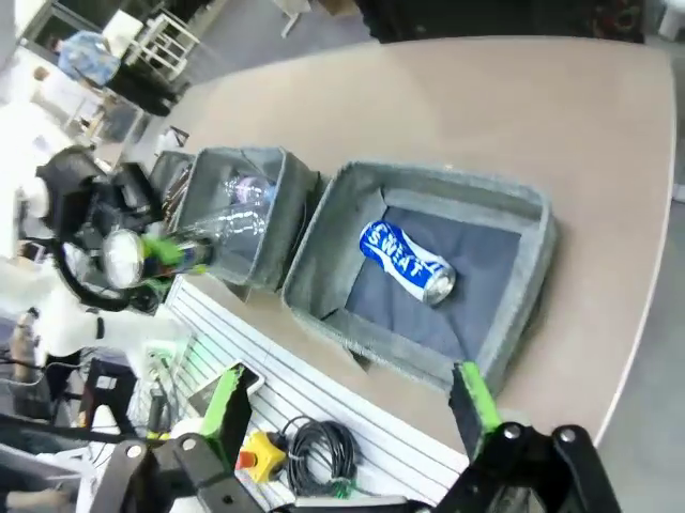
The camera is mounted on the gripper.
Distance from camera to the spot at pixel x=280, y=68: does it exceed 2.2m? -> No.
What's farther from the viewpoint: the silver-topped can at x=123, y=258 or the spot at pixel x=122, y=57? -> spot at pixel x=122, y=57
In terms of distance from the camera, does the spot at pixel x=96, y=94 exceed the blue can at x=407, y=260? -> Yes.
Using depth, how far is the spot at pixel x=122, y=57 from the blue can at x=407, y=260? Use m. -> 5.176
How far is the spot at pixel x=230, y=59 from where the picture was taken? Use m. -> 3.444
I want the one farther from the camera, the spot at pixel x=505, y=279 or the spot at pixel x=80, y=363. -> spot at pixel x=80, y=363
